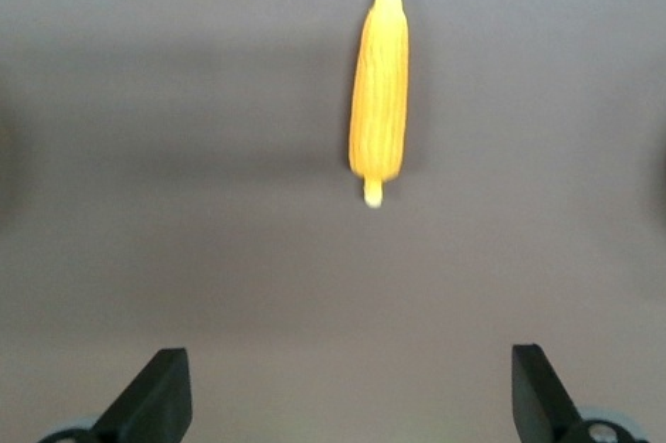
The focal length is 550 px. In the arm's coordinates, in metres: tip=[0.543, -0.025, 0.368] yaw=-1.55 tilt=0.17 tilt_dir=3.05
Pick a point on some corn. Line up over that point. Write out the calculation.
Corn: at (380, 81)
Where the gripper would land: (380, 112)
Gap right in the picture: about 0.001 m
Gap up in the picture: about 0.028 m
Picture right, in the arm's axes = (cos(yaw), sin(yaw)) = (cos(-1.55), sin(-1.55)) = (0.021, -1.000)
Picture up, in the arm's axes = (-sin(yaw), cos(yaw)) = (1.000, 0.021)
Move = gap right * picture right + gap up * picture up = 0.001 * (0.021, -1.000) + 0.028 * (1.000, 0.021) = (0.028, 0.000) m
New position = tip + move = (0.543, -0.025) + (0.028, 0.000) = (0.571, -0.025) m
Distance to move = sqrt(0.028^2 + 0.000^2) = 0.028 m
Lined up before moving (within 0.02 m)? 0.028 >= 0.02, so no
